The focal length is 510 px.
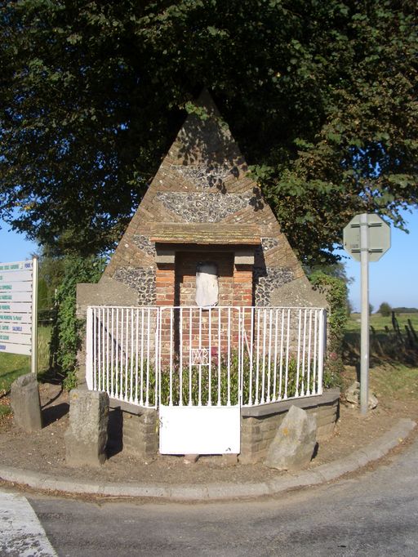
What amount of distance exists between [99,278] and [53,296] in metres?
1.44

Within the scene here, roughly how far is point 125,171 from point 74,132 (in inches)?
51.5

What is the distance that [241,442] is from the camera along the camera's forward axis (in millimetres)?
5977

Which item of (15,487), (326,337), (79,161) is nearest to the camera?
(15,487)

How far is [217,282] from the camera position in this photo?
8586mm

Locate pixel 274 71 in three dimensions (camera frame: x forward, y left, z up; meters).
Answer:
(9.43, -1.21, 3.82)

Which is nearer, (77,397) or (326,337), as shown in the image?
(77,397)

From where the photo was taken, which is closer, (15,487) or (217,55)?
(15,487)

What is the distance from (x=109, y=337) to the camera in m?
7.59

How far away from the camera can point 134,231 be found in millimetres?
8656

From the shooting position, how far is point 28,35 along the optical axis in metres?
9.20

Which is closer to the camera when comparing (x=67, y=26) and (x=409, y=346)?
(x=67, y=26)

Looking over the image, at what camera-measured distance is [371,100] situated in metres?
9.17

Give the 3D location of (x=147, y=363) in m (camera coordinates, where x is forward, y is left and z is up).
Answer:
(6.33, 0.76, -1.05)

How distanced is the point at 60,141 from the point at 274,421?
813 cm

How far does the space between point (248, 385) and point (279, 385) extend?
0.42 meters

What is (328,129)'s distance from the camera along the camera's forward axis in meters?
9.19

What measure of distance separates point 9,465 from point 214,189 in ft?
17.3

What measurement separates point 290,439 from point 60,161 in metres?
8.60

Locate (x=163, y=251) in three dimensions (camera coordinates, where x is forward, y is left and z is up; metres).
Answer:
(8.20, 0.73, 0.44)

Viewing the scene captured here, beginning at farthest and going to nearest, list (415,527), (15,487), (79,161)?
(79,161) > (15,487) > (415,527)

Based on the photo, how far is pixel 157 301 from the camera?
27.0 feet

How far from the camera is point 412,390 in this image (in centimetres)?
1033
